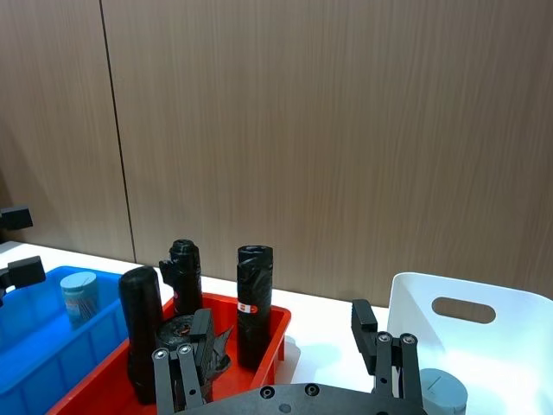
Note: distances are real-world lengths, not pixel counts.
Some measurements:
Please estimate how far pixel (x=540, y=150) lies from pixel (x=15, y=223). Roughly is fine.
61 cm.
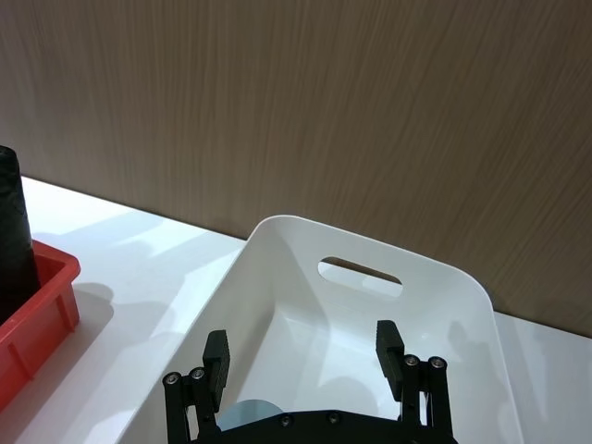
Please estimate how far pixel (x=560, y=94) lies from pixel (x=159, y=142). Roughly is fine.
38 cm.
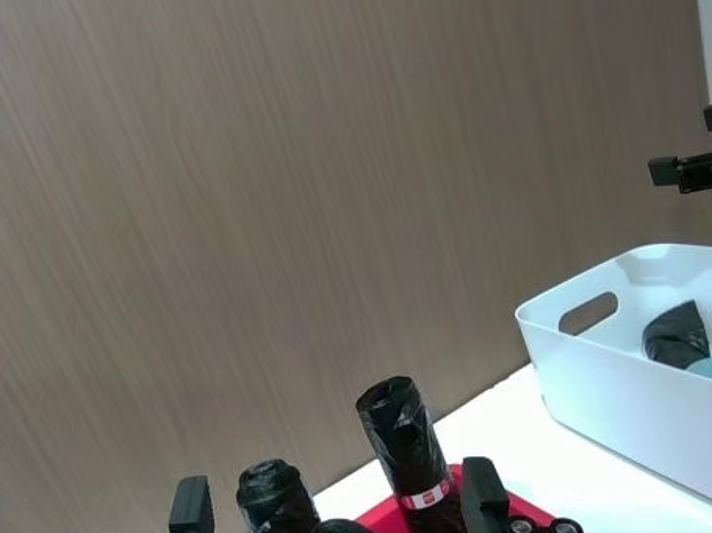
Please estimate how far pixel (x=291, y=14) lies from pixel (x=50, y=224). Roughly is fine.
27 cm.
